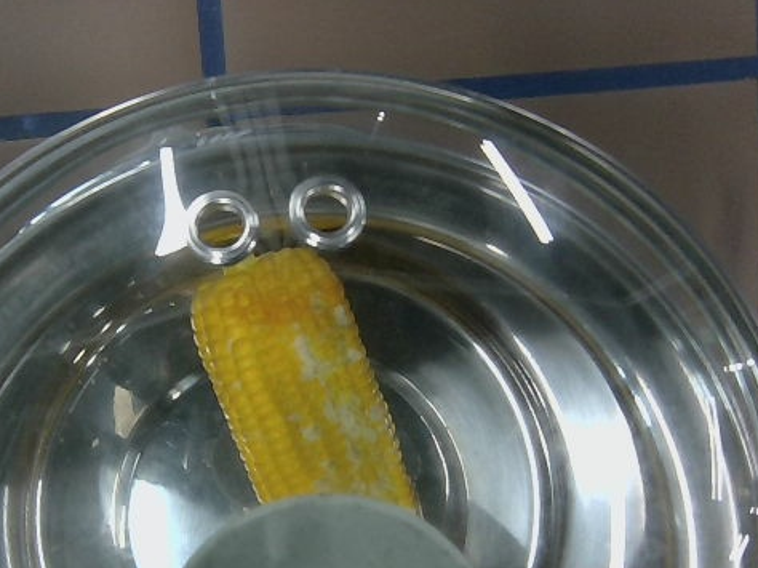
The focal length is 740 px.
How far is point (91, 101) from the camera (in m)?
0.309
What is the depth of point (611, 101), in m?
0.318
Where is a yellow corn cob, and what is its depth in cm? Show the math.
Location: (299, 380)
Edge pixels: (228, 424), (372, 370)
Span in the image = √((372 − 228)² + (424 − 370)²) = 154 px
Physical span ≈ 4.9 cm
Distance = focal length × physical span / span in the image = 740 × 4.9 / 154 = 23.5 cm
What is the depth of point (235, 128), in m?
0.197
